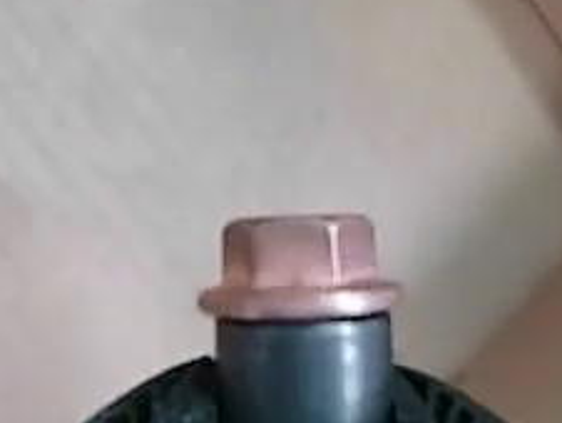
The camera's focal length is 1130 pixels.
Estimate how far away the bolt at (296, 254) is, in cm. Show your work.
Real span ≈ 1.0 cm
Edge pixels: (295, 214), (300, 316)
Span in pixels = √((300 − 295)² + (316 − 214)²) = 102 px
Distance from the camera = focal length × real span ÷ span in pixels = 1130 × 1.0 ÷ 102 = 11.1 cm
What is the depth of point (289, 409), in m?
0.11
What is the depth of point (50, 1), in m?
0.16
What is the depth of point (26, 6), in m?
0.16
